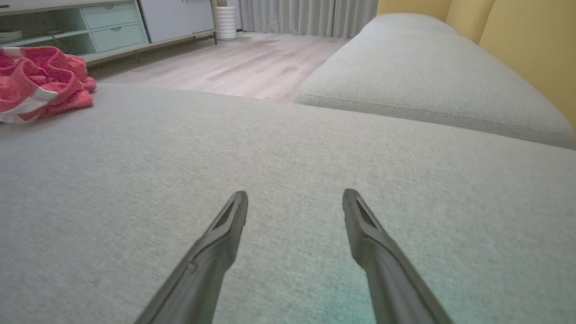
Find the distance between the spot at x=347, y=19 and the camera.
A. 325.5 cm
B. 174.0 cm
C. 609.1 cm
D. 1139.8 cm
A
How far from the camera would you say the spot at x=286, y=16 is?
A. 232.3 cm
B. 352.8 cm
B
What depth does the camera see the spot at x=216, y=14 at?
A. 287.0 cm
B. 555.2 cm
C. 1073.9 cm
D. 2077.4 cm
A
is the camera less than 9 cm away from the spot at x=297, y=275
A. No
B. Yes
A
Taking the spot at x=551, y=157 as the closer one, how much farther is the spot at x=446, y=99?
A. 21.4 cm
B. 7.0 cm
C. 12.2 cm
A
What is the distance between the camera and the spot at x=360, y=125?
A. 28.3 cm
B. 19.1 cm
A
Determine the distance from the spot at x=446, y=99 to the spot at x=297, y=275.
A. 23.6 cm
B. 47.0 cm
C. 11.8 cm
D. 93.9 cm
B
Taking depth into account, what's the distance between the spot at x=347, y=19 and the spot at x=216, y=14?
A. 278.5 cm
B. 755.5 cm
C. 458.7 cm
D. 169.0 cm
D
